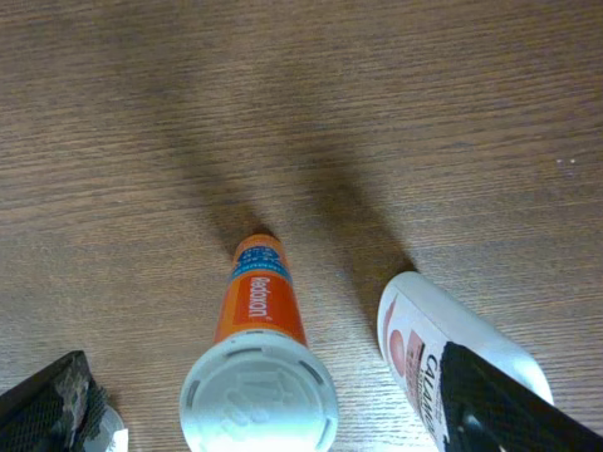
To move the white bottle @ (423,319) closer to the middle of the picture, which way would it have to go, left or right?
left
If every pixel's x were replaced by width minus x, which side would the white bottle @ (423,319) land on, right or left?
left
In a camera frame with z pointing forward, is the z-offset from the orange tube @ (259,306) to the white bottle @ (423,319) negative or positive?
positive
